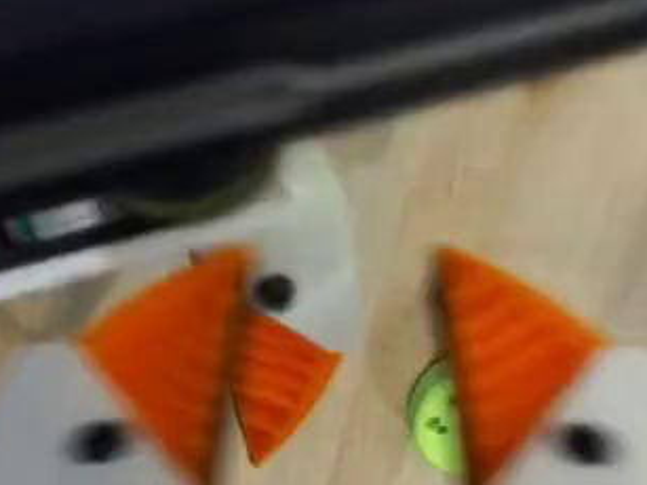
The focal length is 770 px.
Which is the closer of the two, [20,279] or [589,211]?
[20,279]

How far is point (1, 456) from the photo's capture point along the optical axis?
0.441 ft

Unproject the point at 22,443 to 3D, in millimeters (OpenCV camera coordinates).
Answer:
(-54, 36, 137)

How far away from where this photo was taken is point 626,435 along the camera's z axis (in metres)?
0.136

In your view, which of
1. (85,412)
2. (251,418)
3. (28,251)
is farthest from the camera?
(251,418)

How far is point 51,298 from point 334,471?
20.3 centimetres

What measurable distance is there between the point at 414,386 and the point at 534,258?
10.3cm

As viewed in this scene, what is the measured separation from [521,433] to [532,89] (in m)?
0.271

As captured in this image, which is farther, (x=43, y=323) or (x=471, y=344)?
(x=43, y=323)

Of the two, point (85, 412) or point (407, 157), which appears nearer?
point (85, 412)

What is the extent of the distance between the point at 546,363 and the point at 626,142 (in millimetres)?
279

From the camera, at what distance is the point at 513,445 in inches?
5.42

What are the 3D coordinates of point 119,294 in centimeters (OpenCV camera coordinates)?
(-10.6, 2.7, 39.8)

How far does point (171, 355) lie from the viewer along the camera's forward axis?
0.537 feet

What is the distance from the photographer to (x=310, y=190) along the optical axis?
0.180m

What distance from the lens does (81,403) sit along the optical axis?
147 millimetres

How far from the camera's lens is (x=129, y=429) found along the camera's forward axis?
0.470ft

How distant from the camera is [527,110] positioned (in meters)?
0.384

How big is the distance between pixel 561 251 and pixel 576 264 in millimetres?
14

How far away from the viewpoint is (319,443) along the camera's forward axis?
0.465 m

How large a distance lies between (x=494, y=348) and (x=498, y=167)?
0.245m

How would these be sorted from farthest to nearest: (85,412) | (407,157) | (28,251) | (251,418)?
(407,157) > (251,418) > (28,251) > (85,412)

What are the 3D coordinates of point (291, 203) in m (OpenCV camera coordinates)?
(-0.007, -0.009, 0.178)
